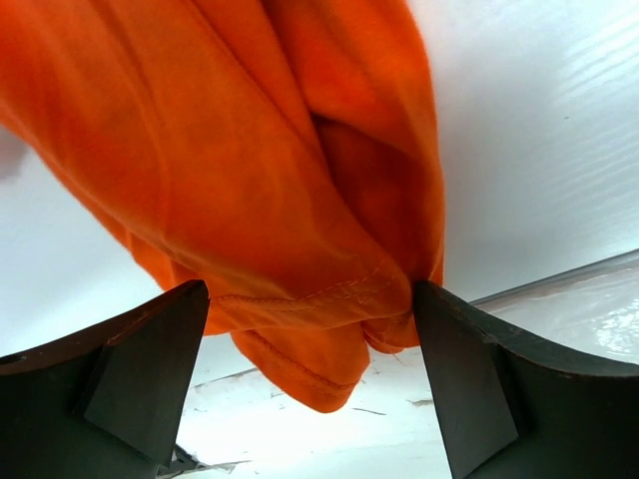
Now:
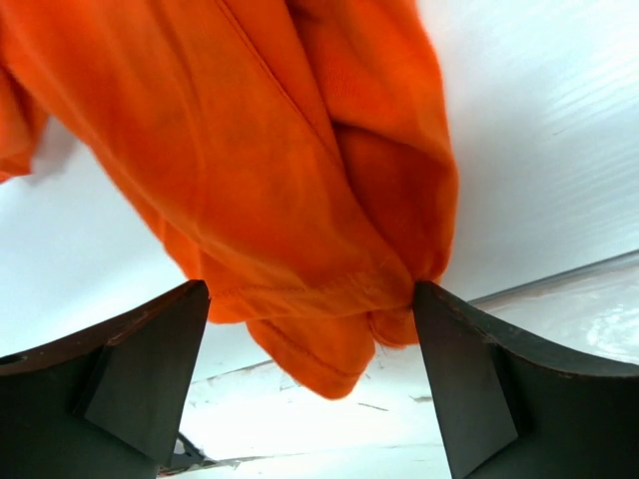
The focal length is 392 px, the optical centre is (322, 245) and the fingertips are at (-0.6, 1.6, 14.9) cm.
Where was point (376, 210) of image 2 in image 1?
[365, 211]
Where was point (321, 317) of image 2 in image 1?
[310, 329]
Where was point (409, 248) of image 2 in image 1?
[404, 251]
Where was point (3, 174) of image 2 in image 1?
out of view
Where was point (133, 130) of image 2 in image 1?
[78, 129]
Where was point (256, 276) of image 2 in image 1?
[236, 287]
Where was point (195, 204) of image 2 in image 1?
[160, 212]
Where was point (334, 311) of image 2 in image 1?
[324, 323]
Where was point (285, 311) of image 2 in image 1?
[271, 323]
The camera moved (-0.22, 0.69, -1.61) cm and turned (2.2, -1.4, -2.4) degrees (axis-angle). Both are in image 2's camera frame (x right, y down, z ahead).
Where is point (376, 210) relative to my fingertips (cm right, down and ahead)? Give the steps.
Same point in image 1: (365, 211)
Lens distortion: small
Corrected for the turn = (365, 211) rotated by (-2.2, 1.4, 2.4) degrees = (376, 228)
Shift in y = 228 - 210 = 18 px
Pixels from centre = 228 - 245 = -17 px
Depth = (focal length × move down - pixels from centre × move ahead) / shift = (392 × 0.69 - (-17) × (-1.61)) / 18 = (270.48 - 27.37) / 18 = 243.11 / 18 = 13.5 cm
Right of the camera = (x - centre x) × depth / focal length = (376 - 322) × 13.5 / 392 = 1.9 cm
Down from the camera = (y - centre y) × depth / focal length = (210 - 245) × 13.5 / 392 = -1.2 cm
Offset = (right, down, depth) - fingertips = (1.9, -1.2, 13.5) - (-0.6, 1.6, 14.9) = (2.5, -2.8, -1.4) cm
Would closing now pinch that exact spot? no
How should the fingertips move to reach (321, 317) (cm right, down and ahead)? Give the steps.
Same point in image 1: (310, 329)
Lens distortion: small
Corrected for the turn = (310, 329) rotated by (-2.2, 1.4, 2.4) degrees = (316, 344)
Shift in y = 344 - 317 = 27 px
Pixels from centre = 344 - 245 = 99 px
Depth = (focal length × move down - pixels from centre × move ahead) / shift = (392 × 0.69 - 99 × (-1.61)) / 27 = (270.48 - (-159.39)) / 27 = 429.87 / 27 = 15.9 cm
Right of the camera = (x - centre x) × depth / focal length = (321 - 322) × 15.9 / 392 = 0.0 cm
Down from the camera = (y - centre y) × depth / focal length = (317 - 245) × 15.9 / 392 = 2.9 cm
Offset = (right, down, depth) - fingertips = (0.0, 2.9, 15.9) - (-0.6, 1.6, 14.9) = (0.6, 1.3, 1.0) cm
Would closing now pinch that exact spot? maybe
